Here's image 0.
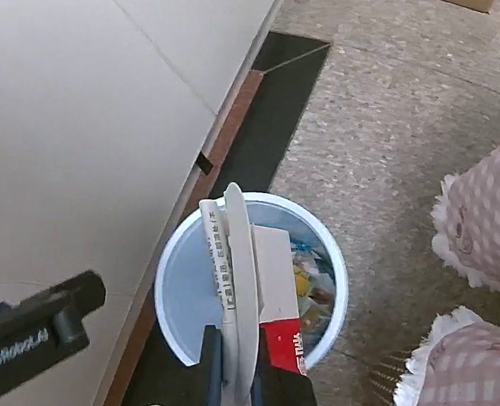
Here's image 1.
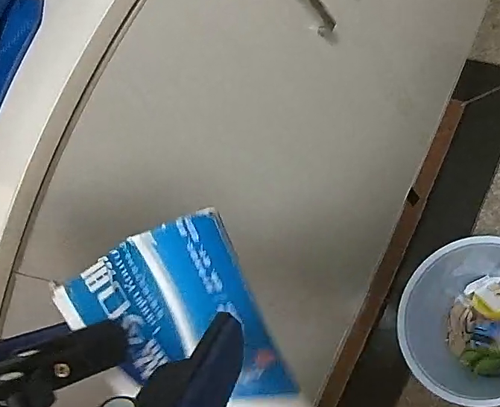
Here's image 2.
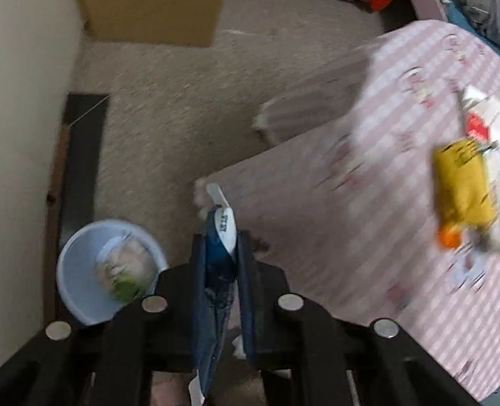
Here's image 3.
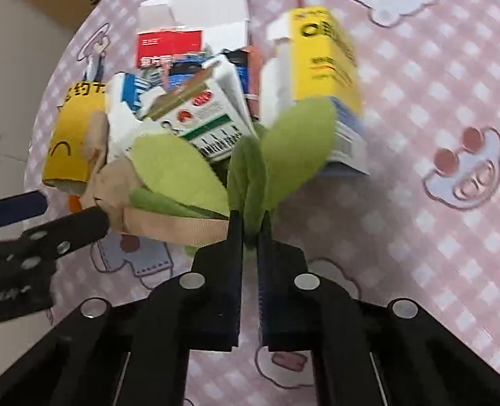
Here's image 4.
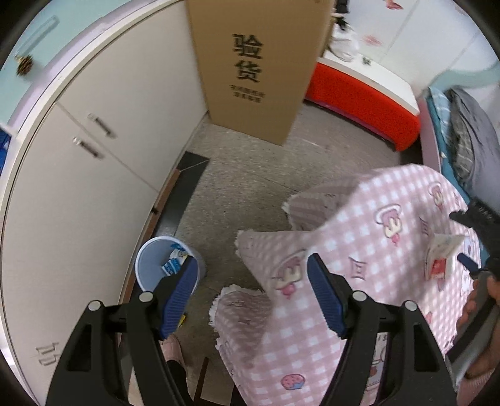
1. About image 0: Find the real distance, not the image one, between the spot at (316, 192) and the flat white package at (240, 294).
about 26.0 in
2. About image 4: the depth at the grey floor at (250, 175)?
about 37.7 in
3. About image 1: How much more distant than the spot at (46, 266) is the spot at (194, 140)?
about 3.1 in
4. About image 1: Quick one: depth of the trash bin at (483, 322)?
about 28.5 in
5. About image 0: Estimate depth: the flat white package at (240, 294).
about 4.5 in
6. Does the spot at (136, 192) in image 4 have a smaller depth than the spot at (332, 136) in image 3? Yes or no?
no
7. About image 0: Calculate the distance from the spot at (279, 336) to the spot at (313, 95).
about 29.7 in
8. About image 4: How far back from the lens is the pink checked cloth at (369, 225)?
about 7.7 in
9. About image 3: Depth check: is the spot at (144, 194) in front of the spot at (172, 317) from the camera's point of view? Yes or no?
no
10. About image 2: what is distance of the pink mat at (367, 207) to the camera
about 10.4 in
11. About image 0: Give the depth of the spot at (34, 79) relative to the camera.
about 15.5 in
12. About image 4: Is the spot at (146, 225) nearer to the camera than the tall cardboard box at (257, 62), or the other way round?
the tall cardboard box at (257, 62)
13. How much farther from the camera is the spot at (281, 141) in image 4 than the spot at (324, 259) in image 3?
30.4 in
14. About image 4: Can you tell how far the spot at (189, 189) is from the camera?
about 36.6 in
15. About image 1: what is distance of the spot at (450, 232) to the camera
about 34.0 in
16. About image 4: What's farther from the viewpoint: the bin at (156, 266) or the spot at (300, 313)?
the bin at (156, 266)
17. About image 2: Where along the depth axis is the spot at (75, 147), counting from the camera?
about 33.8 in
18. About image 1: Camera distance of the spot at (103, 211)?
about 15.0 in
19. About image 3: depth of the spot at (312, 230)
about 7.9 in
